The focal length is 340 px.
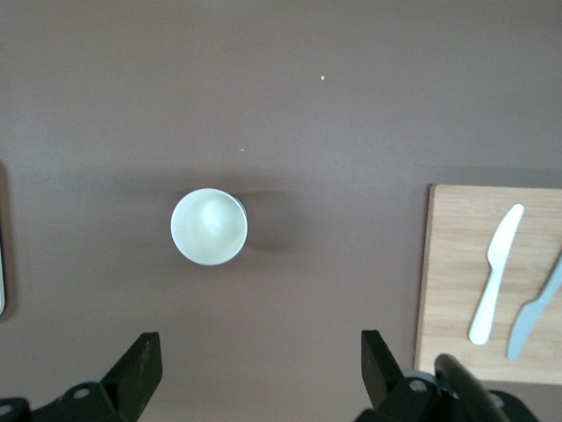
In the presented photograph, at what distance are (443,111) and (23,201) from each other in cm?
52.3

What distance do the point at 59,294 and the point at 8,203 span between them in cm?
12.9

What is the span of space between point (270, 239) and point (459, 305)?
0.790 feet

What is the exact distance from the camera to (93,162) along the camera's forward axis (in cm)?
41.2

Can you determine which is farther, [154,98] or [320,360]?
[320,360]

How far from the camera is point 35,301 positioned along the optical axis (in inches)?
17.02

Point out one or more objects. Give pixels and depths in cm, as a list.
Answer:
- grey knife [536,308]: 40.0 cm
- white knife [494,273]: 39.7 cm

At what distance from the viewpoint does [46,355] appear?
44.0 cm

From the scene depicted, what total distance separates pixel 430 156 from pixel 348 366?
0.918ft

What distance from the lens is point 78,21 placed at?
395mm

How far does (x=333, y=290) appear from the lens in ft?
1.383

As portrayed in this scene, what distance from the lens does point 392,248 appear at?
0.414 metres

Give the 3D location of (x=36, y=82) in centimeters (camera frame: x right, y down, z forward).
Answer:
(-29.6, -15.6, 40.4)

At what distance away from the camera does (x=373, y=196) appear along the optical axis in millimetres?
408

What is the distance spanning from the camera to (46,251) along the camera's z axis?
0.425 meters

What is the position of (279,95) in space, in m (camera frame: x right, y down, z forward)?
(-0.004, -0.137, 0.399)

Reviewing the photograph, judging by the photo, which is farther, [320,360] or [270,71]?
[320,360]
